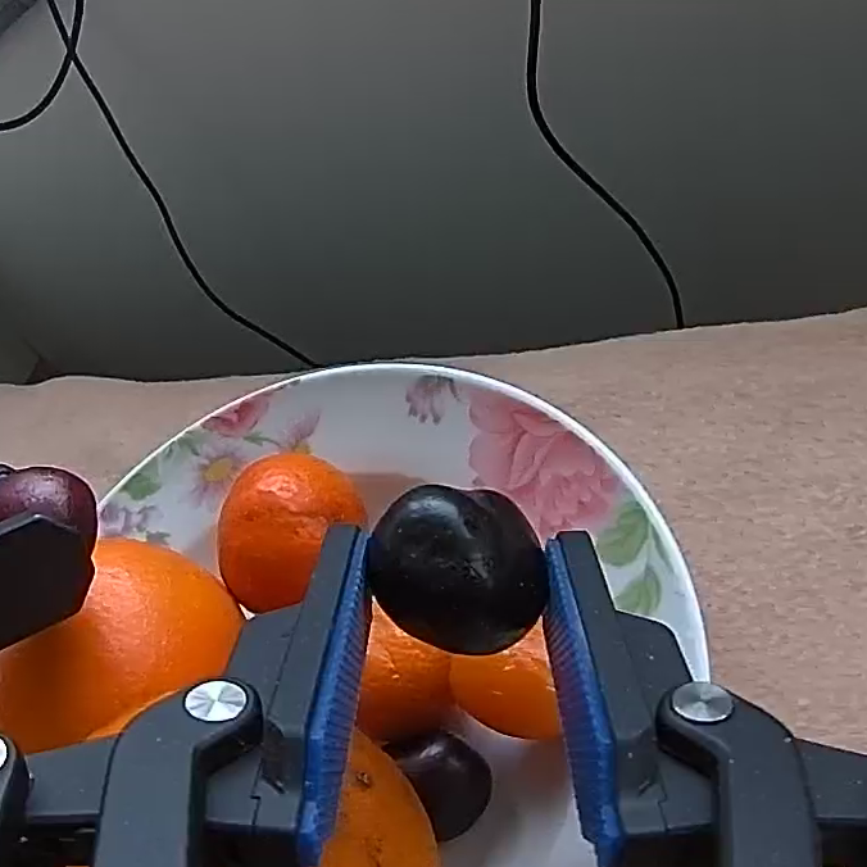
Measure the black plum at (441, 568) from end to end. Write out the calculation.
Actual size ≈ 2.6 cm
Endpoints: (366, 561), (546, 580)
Size in the image = √((546 − 366)² + (580 − 561)²) = 181 px
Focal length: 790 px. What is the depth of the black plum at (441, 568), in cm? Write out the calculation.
Distance = focal length × actual size / size in the image = 790 × 2.6 / 181 = 11.3 cm
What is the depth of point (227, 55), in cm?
33.1
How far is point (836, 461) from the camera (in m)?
0.171
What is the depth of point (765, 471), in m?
0.177
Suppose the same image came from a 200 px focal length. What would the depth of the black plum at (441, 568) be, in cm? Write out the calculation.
Distance = focal length × actual size / size in the image = 200 × 2.6 / 181 = 2.9 cm
